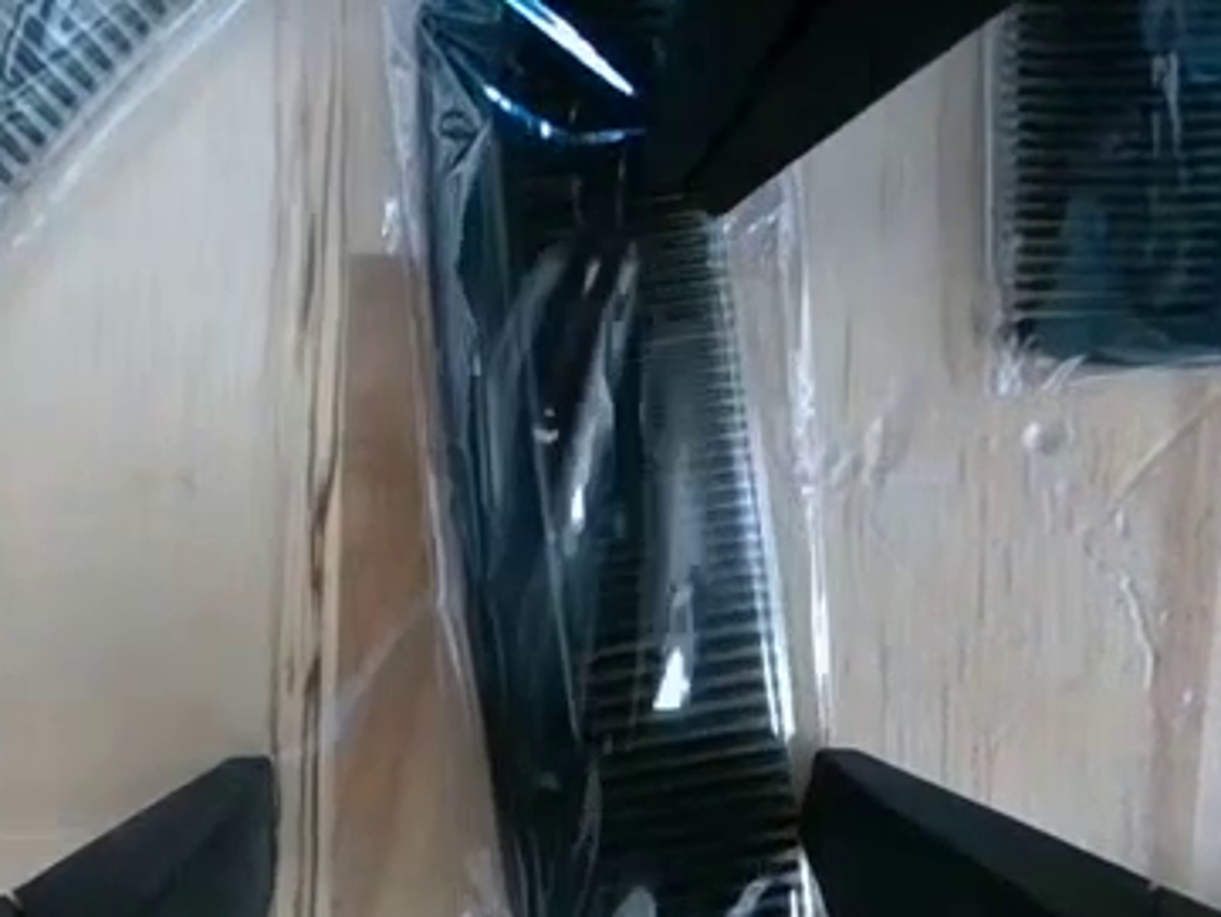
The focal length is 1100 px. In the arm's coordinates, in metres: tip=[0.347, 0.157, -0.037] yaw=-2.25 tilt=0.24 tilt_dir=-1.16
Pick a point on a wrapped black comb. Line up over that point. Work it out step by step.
Wrapped black comb: pixel (613, 576)
Where the gripper would land: (562, 792)
Gap right in the picture ~ 0.004 m
Gap up in the picture ~ 0.022 m
Picture right, in the arm's axes = (cos(yaw), sin(yaw)) = (cos(-2.25), sin(-2.25)) = (-0.628, -0.778)
Picture up, in the arm's axes = (-sin(yaw), cos(yaw)) = (0.778, -0.628)
Move = gap right * picture right + gap up * picture up = 0.004 * (-0.628, -0.778) + 0.022 * (0.778, -0.628) = (0.015, -0.017) m
New position = tip + move = (0.347, 0.157) + (0.015, -0.017) = (0.362, 0.140) m
Distance to move = sqrt(0.015**2 + (-0.017)**2) = 0.023 m
Lined up before the move (within 0.02 m)? 0.023 >= 0.02, so no
